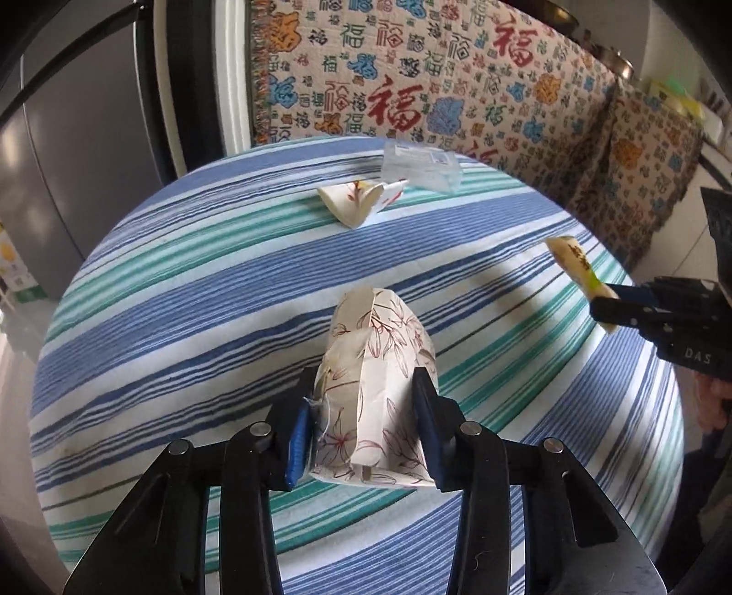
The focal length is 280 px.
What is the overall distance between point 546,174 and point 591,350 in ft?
2.369

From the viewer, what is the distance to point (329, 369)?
0.104m

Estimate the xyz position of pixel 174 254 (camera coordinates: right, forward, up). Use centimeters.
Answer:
(-14.3, 17.5, 3.5)

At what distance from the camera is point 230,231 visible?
0.195 m

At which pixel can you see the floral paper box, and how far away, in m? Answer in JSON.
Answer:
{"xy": [374, 365], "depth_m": 0.101}

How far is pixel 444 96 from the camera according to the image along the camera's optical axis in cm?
45.2

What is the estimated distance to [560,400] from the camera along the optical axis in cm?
13.5

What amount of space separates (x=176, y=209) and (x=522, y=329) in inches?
12.02

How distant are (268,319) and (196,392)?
0.190 ft

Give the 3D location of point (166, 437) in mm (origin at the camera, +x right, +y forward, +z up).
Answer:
(-97, 99, -68)

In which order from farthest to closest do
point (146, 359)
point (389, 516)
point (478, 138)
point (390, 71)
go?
point (478, 138) → point (390, 71) → point (146, 359) → point (389, 516)

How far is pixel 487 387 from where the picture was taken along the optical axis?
0.138m

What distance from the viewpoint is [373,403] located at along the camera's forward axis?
9.2 cm

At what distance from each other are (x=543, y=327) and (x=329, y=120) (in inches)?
20.61

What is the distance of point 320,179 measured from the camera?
25.9 centimetres

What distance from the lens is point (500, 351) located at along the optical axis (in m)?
0.154

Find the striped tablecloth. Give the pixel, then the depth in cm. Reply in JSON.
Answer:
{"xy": [192, 292], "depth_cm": 15.5}

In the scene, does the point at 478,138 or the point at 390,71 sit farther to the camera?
the point at 478,138

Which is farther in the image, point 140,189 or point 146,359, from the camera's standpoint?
point 140,189
